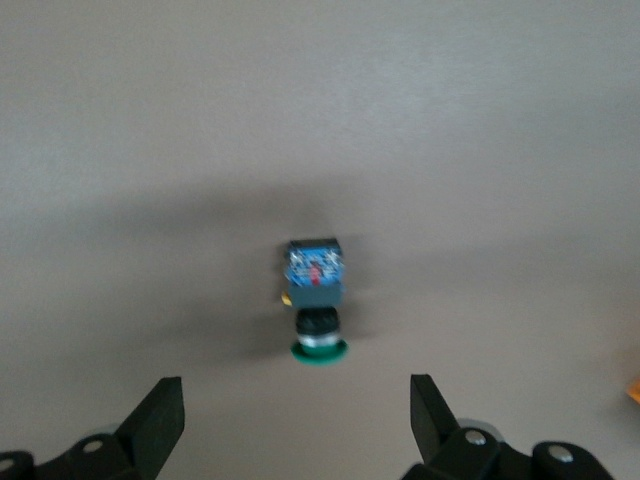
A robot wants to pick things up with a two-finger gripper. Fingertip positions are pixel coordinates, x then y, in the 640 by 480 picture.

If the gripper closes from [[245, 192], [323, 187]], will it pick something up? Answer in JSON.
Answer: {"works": false, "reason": "misses"}

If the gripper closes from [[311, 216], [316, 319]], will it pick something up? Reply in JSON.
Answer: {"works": true}

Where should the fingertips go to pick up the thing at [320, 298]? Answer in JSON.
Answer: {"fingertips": [[271, 272], [357, 265]]}

